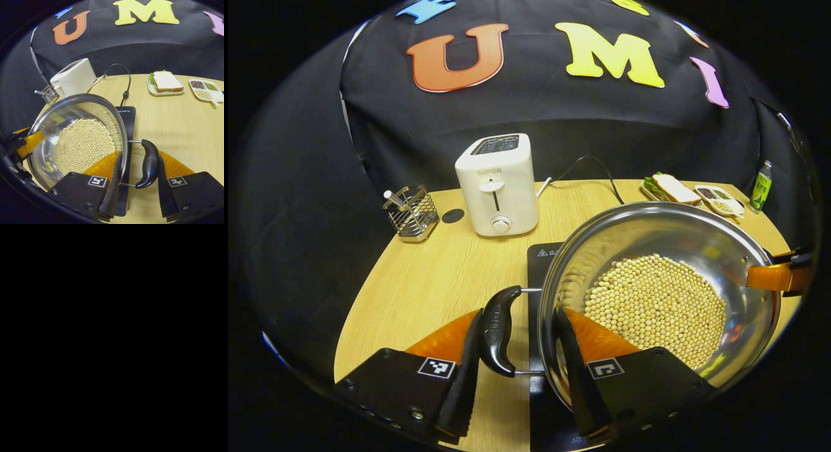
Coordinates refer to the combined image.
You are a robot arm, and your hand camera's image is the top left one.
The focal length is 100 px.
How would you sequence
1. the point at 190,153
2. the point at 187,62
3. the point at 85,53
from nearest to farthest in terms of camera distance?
1. the point at 190,153
2. the point at 187,62
3. the point at 85,53

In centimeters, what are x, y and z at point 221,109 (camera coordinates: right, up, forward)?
(40.0, 1.8, 20.4)

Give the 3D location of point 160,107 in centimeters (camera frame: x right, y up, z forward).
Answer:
(16.5, 2.1, 31.2)

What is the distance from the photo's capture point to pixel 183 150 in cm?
19.1

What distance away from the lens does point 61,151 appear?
0.23 meters

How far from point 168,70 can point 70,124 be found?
24.33 inches

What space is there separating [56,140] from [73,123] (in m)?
0.08

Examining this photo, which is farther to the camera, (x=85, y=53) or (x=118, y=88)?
(x=85, y=53)

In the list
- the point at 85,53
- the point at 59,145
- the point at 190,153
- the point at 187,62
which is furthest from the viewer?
the point at 85,53

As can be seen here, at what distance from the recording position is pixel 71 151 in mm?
224

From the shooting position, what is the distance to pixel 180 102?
0.30 metres

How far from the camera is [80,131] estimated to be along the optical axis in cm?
25.4

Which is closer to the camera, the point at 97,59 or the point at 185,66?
the point at 185,66

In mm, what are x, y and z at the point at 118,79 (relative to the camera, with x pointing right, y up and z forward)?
(27, 199, 513)

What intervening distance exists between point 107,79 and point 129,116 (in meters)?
0.37

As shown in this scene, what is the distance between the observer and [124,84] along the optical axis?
0.46 m

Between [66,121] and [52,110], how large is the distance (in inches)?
2.28

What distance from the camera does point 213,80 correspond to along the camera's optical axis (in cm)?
30.9

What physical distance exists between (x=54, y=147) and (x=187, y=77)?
25.37 inches

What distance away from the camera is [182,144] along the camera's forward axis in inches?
7.96

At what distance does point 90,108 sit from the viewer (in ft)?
0.78

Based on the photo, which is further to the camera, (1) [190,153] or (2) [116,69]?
(2) [116,69]

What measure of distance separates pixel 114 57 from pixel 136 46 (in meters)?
0.16
